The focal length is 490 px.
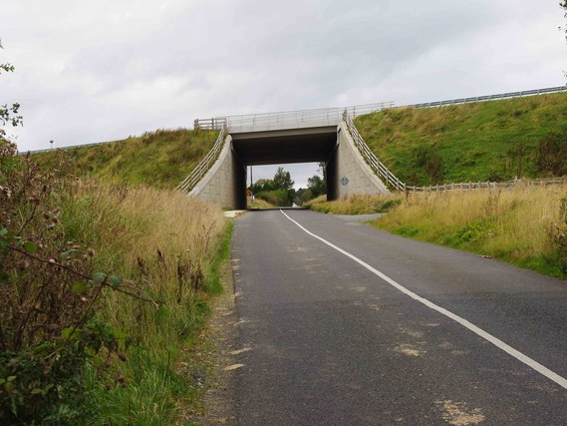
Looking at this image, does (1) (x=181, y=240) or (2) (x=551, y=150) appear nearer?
(1) (x=181, y=240)

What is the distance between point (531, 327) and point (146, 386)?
4.60m

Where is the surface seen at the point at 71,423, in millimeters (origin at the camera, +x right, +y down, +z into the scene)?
(-1320, 1308, 3064)

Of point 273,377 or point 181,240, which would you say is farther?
point 181,240

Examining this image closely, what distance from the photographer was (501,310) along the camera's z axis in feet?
22.2

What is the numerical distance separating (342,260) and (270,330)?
220 inches

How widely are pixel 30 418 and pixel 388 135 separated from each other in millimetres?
47870

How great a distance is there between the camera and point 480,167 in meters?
37.0

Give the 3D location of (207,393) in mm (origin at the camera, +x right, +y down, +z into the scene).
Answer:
(-695, 1658, 4496)

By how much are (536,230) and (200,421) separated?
1000 cm

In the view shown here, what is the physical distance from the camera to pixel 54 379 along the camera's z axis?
296 centimetres

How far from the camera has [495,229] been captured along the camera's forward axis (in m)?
13.5

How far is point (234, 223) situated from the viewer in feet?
87.7

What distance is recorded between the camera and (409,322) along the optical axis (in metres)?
6.37

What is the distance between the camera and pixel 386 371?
4.75m

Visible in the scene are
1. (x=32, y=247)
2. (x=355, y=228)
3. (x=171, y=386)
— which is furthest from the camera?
(x=355, y=228)

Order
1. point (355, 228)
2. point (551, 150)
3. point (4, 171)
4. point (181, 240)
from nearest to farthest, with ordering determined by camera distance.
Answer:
point (4, 171) → point (181, 240) → point (355, 228) → point (551, 150)

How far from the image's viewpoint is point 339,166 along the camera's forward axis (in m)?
47.7

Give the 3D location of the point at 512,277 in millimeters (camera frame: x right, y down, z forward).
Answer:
(4363, 1232, 9156)

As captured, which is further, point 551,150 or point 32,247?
point 551,150

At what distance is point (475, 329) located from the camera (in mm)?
5960

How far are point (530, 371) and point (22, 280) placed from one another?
472cm

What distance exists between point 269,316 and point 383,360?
2.30 m
